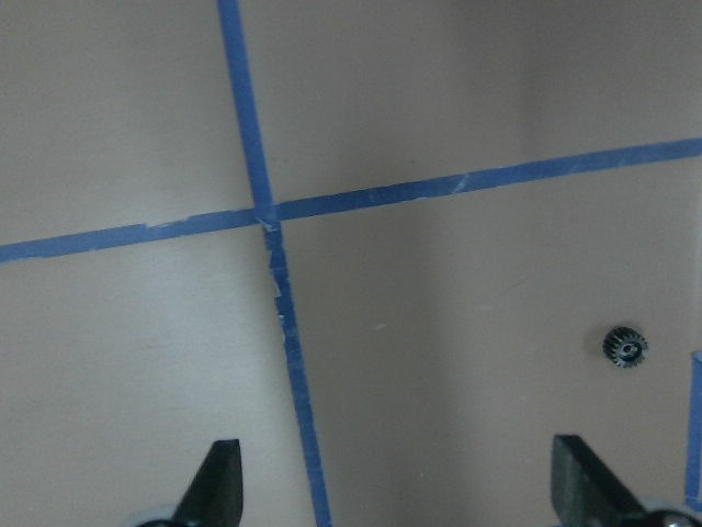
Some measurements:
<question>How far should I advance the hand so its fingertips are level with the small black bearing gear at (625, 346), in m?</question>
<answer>around 0.140 m</answer>
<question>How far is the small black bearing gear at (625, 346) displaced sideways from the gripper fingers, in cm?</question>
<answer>right by 14.6 cm</answer>
